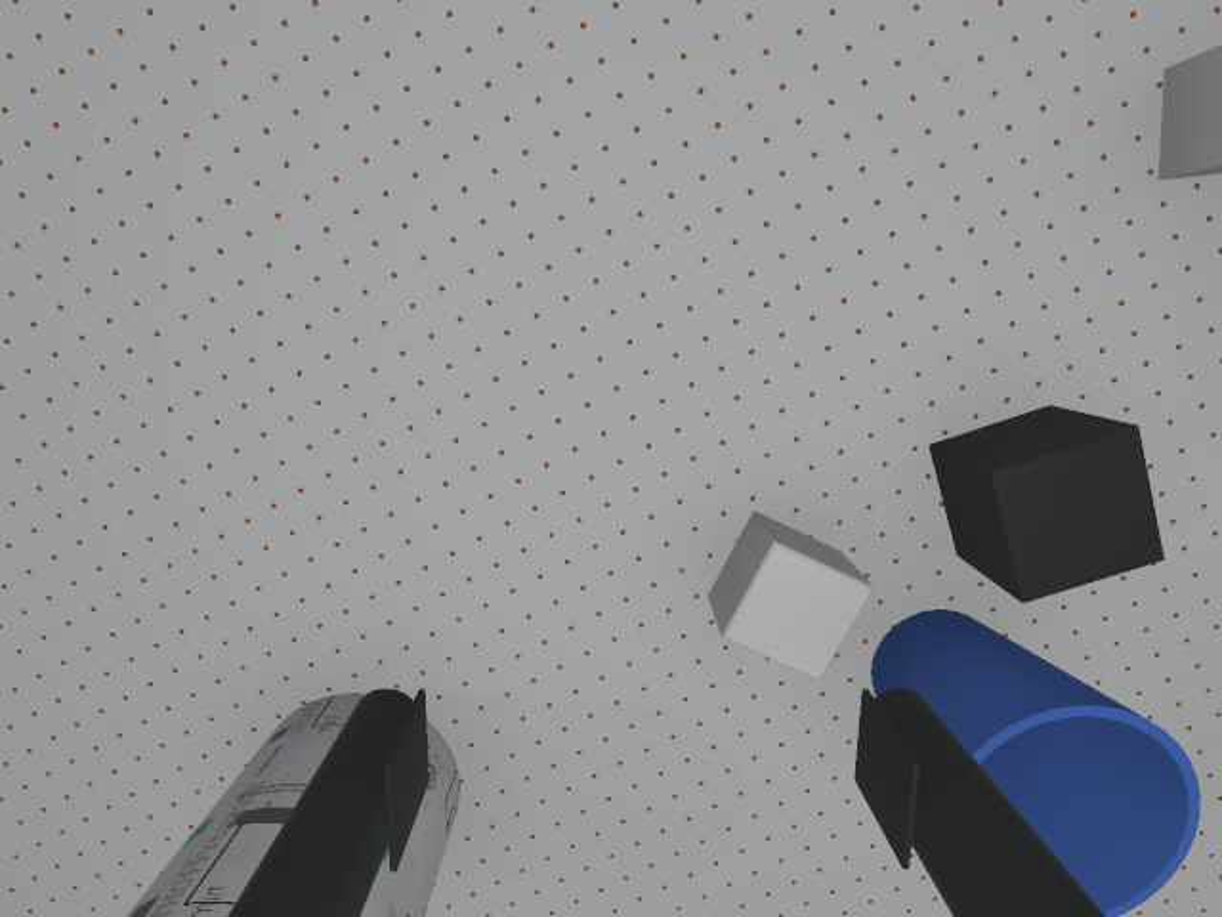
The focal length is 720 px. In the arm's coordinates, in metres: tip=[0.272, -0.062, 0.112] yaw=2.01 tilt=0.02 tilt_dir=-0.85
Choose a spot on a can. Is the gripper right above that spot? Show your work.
Can: at (266, 807)
Where the gripper would land: (631, 566)
Gap right in the image ≈ -0.102 m
Gap up in the image ≈ -0.048 m
Image right, in the arm's axes = (cos(yaw), sin(yaw)) = (cos(2.01), sin(2.01)) = (-0.425, 0.905)
Image up, in the arm's axes = (-sin(yaw), cos(yaw)) = (-0.905, -0.425)
Move = gap right × image right + gap up × image up = -0.102 × (-0.425, 0.905) + (-0.048) × (-0.905, -0.425) = (0.087, -0.072) m
Goal = tip + move = (0.272, -0.062) + (0.087, -0.072) = (0.359, -0.134) m
Length of the move = √(0.087² + (-0.072)²) = 0.113 m
Lined up (within 0.02 m)? 0.113 ≥ 0.02, so no
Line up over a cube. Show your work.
Cube: at (1049, 501)
Where the gripper would land: (631, 566)
Gap right in the image ≈ 0.117 m
Gap up in the image ≈ 0.036 m
Image right, in the arm's axes = (cos(yaw), sin(yaw)) = (cos(2.01), sin(2.01)) = (-0.425, 0.905)
Image up, in the arm's axes = (-sin(yaw), cos(yaw)) = (-0.905, -0.425)
Move = gap right × image right + gap up × image up = 0.117 × (-0.425, 0.905) + 0.036 × (-0.905, -0.425) = (-0.082, 0.091) m
Goal = tip + move = (0.272, -0.062) + (-0.082, 0.091) = (0.190, 0.029) m
Length of the move = √((-0.082)² + 0.091²) = 0.122 m
Lined up before the move (within 0.02 m)? 0.122 ≥ 0.02, so no
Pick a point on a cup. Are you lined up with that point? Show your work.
Cup: at (1060, 768)
Where the gripper would land: (631, 566)
Gap right in the image ≈ 0.132 m
Gap up in the image ≈ -0.050 m
Image right, in the arm's axes = (cos(yaw), sin(yaw)) = (cos(2.01), sin(2.01)) = (-0.425, 0.905)
Image up, in the arm's axes = (-sin(yaw), cos(yaw)) = (-0.905, -0.425)
Move = gap right × image right + gap up × image up = 0.132 × (-0.425, 0.905) + (-0.050) × (-0.905, -0.425) = (-0.011, 0.141) m
Goal = tip + move = (0.272, -0.062) + (-0.011, 0.141) = (0.261, 0.079) m
Length of the move = √((-0.011)² + 0.141²) = 0.141 m
Lined up (within 0.02 m)? 0.141 ≥ 0.02, so no
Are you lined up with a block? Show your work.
Block: at (787, 597)
Where the gripper would land: (631, 566)
Gap right in the image ≈ 0.047 m
Gap up in the image ≈ 0.003 m
Image right, in the arm's axes = (cos(yaw), sin(yaw)) = (cos(2.01), sin(2.01)) = (-0.425, 0.905)
Image up, in the arm's axes = (-sin(yaw), cos(yaw)) = (-0.905, -0.425)
Move = gap right × image right + gap up × image up = 0.047 × (-0.425, 0.905) + 0.003 × (-0.905, -0.425) = (-0.023, 0.041) m
Goal = tip + move = (0.272, -0.062) + (-0.023, 0.041) = (0.249, -0.021) m
Length of the move = √((-0.023)² + 0.041²) = 0.047 m
Lined up (within 0.02 m)? 0.047 ≥ 0.02, so no
